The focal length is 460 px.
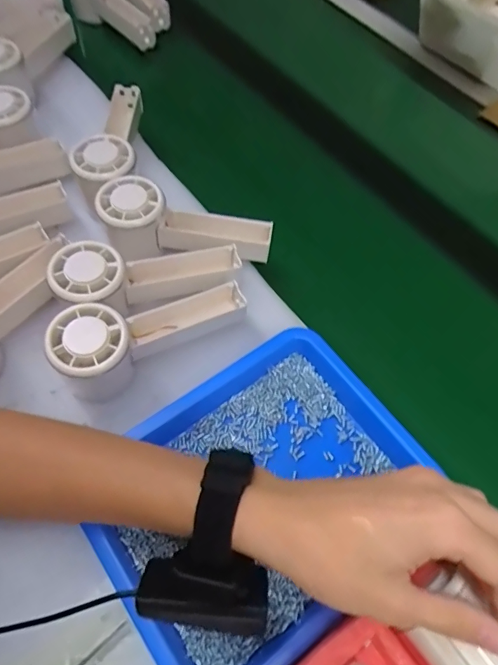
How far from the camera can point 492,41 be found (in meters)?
0.555

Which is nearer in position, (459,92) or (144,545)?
(144,545)

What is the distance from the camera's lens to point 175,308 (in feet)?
1.229

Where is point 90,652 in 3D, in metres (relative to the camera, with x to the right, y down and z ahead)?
(-0.099, 0.200, 0.289)

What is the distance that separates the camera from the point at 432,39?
615 millimetres

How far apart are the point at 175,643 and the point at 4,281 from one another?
0.939 feet

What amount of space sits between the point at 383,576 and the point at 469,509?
0.056 m

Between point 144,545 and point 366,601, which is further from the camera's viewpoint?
point 144,545

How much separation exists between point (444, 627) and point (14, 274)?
37.0cm

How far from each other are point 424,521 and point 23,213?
0.391m

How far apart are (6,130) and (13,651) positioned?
16.59 inches

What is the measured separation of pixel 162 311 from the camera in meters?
0.370

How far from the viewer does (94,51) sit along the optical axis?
669 mm

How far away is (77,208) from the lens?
0.432 metres

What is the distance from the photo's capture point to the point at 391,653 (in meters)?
0.267

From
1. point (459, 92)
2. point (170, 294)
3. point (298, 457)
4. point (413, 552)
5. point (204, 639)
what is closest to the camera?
point (413, 552)

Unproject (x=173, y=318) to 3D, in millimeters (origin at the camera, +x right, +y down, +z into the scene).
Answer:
(-62, -11, 379)

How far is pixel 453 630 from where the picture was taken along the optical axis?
23.0cm

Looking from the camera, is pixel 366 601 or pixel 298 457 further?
pixel 298 457

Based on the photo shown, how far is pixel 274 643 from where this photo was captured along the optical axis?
0.940ft

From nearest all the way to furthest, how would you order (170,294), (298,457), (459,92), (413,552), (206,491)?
(413,552) < (206,491) < (298,457) < (170,294) < (459,92)

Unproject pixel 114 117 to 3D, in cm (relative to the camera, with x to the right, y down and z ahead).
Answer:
(-13.7, -21.7, 47.0)

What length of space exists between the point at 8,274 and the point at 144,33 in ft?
1.266
